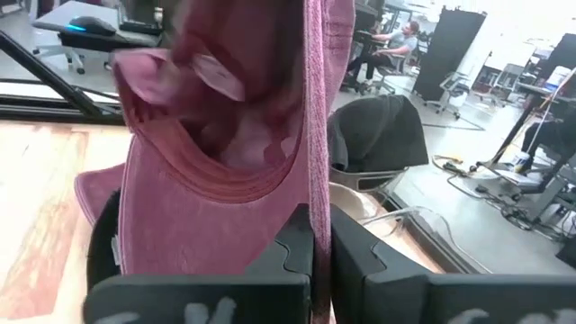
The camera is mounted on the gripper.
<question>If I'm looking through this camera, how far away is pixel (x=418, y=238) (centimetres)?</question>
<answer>49.2 centimetres, roughly.</answer>
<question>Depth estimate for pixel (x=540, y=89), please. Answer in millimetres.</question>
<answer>It's 2688 millimetres away.</answer>
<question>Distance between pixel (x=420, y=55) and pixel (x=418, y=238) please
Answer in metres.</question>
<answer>Just about 4.807 metres.</answer>
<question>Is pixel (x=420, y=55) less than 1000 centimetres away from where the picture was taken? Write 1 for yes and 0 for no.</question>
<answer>1</answer>
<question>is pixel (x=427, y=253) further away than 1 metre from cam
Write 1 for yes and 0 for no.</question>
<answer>0</answer>
